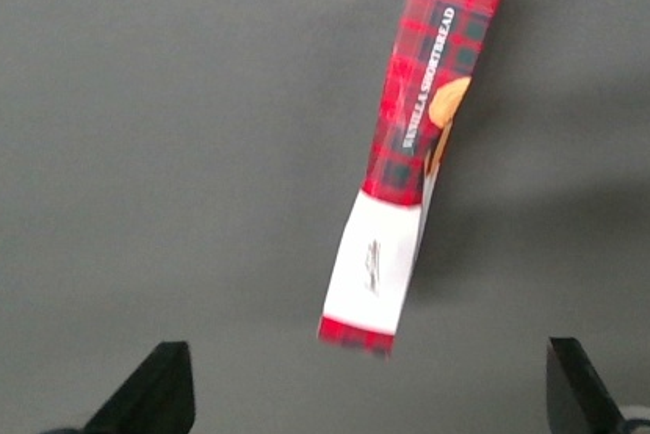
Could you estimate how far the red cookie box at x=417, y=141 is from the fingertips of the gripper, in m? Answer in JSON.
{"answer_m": 0.14}

